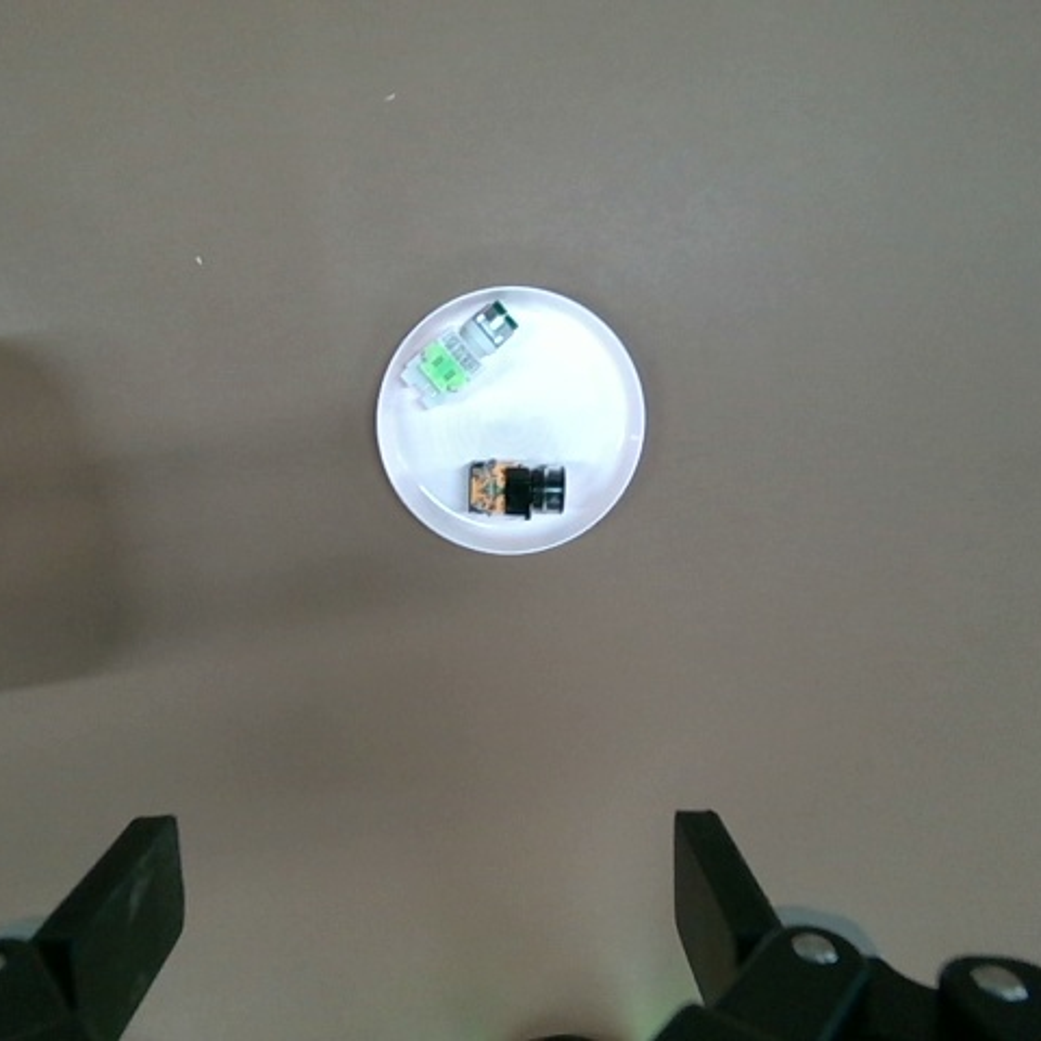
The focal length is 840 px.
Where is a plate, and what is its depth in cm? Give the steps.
Pixel: (556, 400)
Edge pixels: (378, 420), (645, 420)
Apparent span = 645 − 378 = 267 px
Real span ≈ 18.6 cm
Distance from the camera = focal length × real span ÷ apparent span = 840 × 18.6 ÷ 267 = 58.5 cm
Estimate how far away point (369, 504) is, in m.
0.607
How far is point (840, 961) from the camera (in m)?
0.101
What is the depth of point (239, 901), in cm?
68.3
